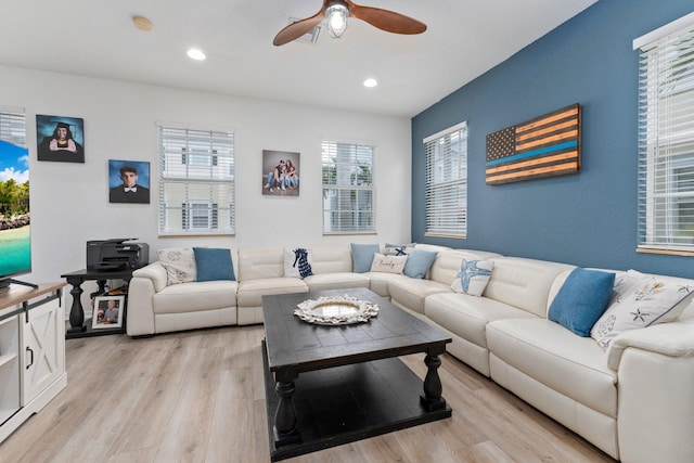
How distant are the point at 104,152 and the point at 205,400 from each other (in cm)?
330

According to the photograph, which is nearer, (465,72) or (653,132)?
(653,132)

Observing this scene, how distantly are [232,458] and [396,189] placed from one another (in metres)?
4.18

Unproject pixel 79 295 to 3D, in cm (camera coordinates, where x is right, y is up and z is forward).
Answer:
(-274, -66, 315)

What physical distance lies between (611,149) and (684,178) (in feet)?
1.58

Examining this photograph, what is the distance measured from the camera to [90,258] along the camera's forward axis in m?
3.31

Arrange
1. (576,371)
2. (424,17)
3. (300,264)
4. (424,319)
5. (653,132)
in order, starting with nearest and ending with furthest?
(576,371) < (653,132) < (424,17) < (424,319) < (300,264)

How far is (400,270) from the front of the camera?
4129 millimetres

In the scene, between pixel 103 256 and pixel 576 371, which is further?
pixel 103 256

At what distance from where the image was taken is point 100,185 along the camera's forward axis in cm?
367

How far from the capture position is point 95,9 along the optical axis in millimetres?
2410

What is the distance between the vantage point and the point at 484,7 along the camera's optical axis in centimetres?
238

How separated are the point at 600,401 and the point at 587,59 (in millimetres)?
2492

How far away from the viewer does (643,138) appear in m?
2.11

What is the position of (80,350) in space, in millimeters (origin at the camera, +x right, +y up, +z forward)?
(-2421, -1085, 2795)

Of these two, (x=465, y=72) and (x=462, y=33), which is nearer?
(x=462, y=33)

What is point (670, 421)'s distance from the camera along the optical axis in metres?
1.26

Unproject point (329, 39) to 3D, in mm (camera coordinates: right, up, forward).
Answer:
(-164, 1756, 2812)

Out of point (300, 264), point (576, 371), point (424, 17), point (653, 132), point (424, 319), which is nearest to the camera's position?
point (576, 371)

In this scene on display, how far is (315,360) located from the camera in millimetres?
1539

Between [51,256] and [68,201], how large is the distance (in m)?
0.66

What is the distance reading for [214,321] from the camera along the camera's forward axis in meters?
3.29

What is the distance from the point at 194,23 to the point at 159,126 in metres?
1.72
